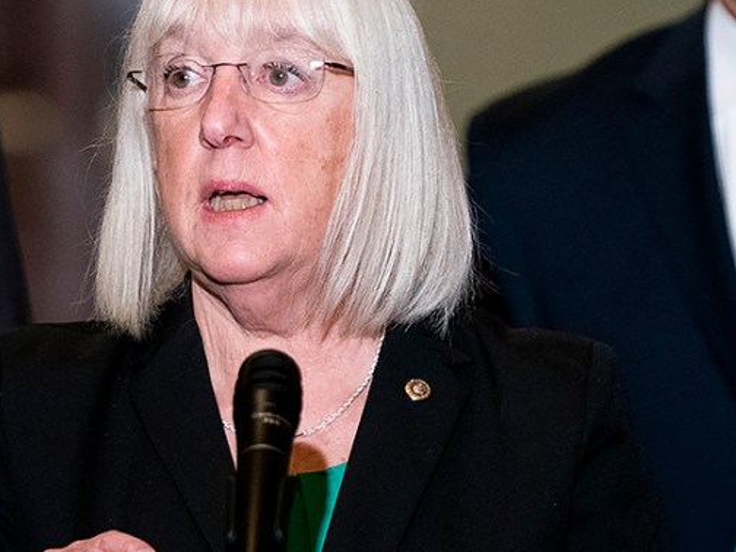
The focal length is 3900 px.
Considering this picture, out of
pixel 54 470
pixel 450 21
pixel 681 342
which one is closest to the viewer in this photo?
pixel 54 470

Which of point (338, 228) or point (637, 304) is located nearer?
point (338, 228)

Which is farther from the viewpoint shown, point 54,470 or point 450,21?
point 450,21

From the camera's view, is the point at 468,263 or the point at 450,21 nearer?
the point at 468,263

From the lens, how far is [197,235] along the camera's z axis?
4.36 metres

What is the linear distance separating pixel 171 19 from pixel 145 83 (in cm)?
18

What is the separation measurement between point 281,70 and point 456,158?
436 millimetres

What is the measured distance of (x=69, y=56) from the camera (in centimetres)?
814

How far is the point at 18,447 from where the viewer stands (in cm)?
437

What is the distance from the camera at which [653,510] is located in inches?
177

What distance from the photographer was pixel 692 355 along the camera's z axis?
614 cm

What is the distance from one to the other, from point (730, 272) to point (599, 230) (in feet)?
0.91

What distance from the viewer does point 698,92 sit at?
6406 mm

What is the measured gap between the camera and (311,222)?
444 centimetres

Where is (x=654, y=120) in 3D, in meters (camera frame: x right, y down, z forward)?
(0.47, -0.26, 6.41)

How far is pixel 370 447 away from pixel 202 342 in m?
0.35

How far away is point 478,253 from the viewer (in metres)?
6.32

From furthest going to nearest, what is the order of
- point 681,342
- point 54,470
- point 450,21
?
1. point 450,21
2. point 681,342
3. point 54,470

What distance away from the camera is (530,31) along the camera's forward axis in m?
8.13

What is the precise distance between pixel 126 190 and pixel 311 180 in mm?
438

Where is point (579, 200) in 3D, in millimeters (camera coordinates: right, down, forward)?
(346, -123, 6394)

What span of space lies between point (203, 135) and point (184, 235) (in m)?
0.12

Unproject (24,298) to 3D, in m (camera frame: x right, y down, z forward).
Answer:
(-0.54, 0.04, 6.10)
